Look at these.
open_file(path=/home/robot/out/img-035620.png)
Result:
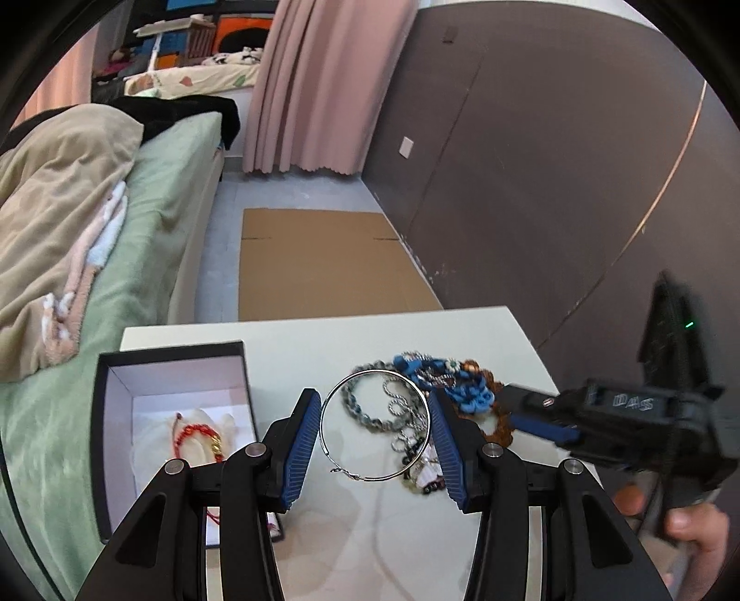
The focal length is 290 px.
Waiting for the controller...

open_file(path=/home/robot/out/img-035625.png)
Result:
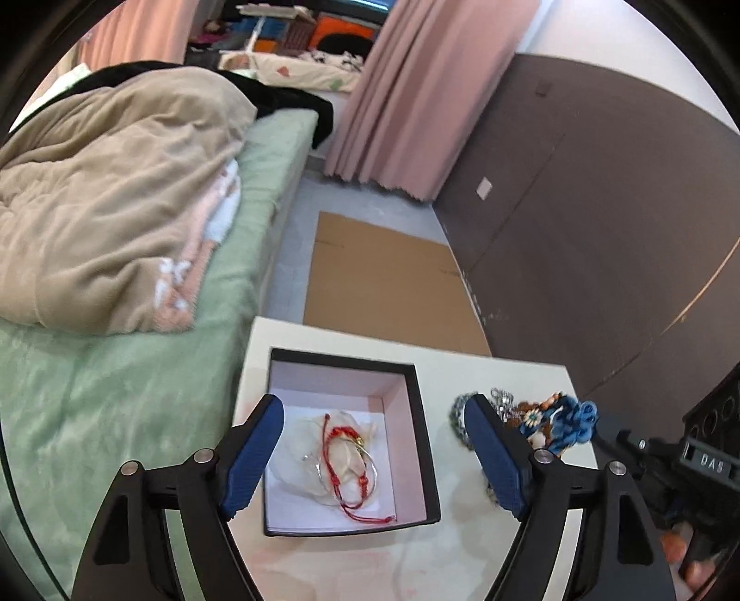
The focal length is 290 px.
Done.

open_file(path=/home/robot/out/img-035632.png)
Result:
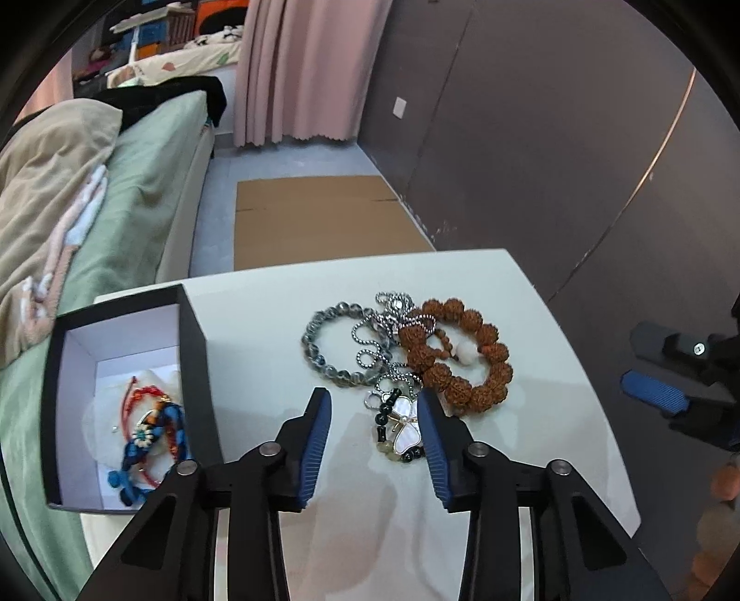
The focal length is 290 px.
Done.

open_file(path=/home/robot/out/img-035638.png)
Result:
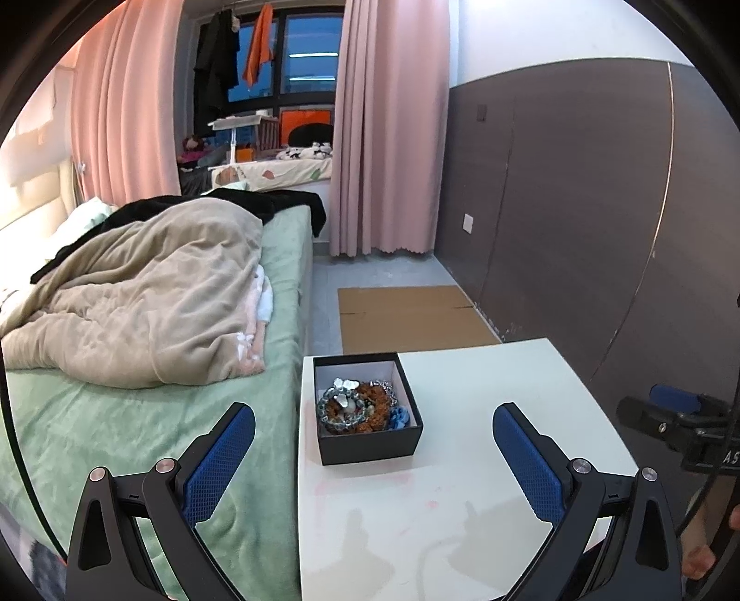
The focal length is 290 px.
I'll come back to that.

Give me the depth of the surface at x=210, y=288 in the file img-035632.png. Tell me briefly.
Close to 20.0 cm.
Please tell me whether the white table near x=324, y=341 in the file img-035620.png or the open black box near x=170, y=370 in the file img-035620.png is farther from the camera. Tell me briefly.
Farther: the white table
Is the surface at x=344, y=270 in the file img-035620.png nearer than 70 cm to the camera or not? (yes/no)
no
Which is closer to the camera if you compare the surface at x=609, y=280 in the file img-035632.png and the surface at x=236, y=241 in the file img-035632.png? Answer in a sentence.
The closer one is the surface at x=609, y=280 in the file img-035632.png.
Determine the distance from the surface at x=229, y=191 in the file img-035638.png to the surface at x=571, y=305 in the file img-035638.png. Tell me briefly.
Just about 140.9 cm.
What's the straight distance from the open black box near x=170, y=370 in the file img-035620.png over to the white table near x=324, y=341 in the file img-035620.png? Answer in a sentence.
My estimate is 13.2 cm.
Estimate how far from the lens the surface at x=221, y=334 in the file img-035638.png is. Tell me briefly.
Maybe 38.9 cm.
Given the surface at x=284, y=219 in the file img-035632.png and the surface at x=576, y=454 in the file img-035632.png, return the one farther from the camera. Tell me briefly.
Probably the surface at x=284, y=219 in the file img-035632.png.
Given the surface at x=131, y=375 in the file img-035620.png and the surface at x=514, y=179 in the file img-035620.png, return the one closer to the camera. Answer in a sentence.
That's the surface at x=131, y=375 in the file img-035620.png.
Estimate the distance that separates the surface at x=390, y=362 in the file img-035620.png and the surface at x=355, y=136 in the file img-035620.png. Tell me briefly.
Estimated: 145.7 cm.
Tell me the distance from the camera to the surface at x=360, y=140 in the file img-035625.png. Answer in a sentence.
It's about 123.1 cm away.
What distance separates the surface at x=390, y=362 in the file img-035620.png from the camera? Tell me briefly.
About 24.8 cm from the camera.
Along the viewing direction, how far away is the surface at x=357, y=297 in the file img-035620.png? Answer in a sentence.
The depth is 93.2 cm.
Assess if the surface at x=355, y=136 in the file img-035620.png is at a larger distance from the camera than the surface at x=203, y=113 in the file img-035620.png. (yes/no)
yes
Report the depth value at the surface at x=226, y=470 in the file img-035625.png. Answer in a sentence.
I'd say 6.4 cm.
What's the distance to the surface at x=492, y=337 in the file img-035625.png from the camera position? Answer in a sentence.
It's roughly 102.0 cm from the lens.
